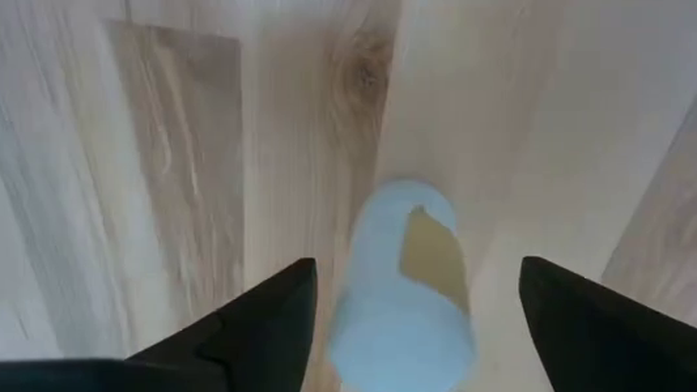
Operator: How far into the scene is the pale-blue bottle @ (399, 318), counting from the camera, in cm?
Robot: 9.0
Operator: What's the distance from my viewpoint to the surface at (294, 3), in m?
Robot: 0.119
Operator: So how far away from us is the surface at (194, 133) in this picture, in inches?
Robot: 5.6
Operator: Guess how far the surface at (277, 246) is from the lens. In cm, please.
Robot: 16.1
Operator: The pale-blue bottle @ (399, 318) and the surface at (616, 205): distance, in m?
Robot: 0.094
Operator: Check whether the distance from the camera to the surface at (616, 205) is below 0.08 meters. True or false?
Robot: False.
